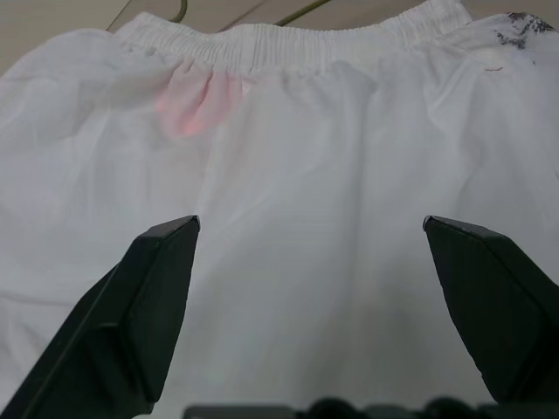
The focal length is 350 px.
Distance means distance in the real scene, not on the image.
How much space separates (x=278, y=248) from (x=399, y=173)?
0.070m

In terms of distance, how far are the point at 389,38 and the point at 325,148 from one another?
9.8 centimetres

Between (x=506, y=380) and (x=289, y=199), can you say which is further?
(x=289, y=199)

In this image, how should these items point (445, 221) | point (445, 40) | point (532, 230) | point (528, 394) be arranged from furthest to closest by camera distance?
1. point (445, 40)
2. point (532, 230)
3. point (445, 221)
4. point (528, 394)

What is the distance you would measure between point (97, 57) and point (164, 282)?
239mm

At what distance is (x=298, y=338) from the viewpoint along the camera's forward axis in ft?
0.430

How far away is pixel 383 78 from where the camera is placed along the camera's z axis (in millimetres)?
206

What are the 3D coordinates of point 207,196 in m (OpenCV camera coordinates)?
(-0.039, -0.008, 0.182)

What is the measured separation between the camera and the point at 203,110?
0.220 m

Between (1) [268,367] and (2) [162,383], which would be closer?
(2) [162,383]

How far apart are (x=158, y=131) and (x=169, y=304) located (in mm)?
165

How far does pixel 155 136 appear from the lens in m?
0.214

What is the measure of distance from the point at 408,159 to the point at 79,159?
19.3cm

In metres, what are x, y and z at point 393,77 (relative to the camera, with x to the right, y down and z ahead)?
(0.067, -0.081, 0.206)

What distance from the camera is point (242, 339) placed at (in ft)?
0.439

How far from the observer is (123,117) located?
0.737 ft

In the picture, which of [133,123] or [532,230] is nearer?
[532,230]

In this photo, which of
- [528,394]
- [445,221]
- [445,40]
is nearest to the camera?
[528,394]

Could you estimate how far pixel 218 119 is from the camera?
213mm

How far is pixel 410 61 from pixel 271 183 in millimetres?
120

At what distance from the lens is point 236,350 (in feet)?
0.431

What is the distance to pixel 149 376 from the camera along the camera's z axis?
0.067 m

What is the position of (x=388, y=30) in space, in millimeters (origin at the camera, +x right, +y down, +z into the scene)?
(69, -118, 222)
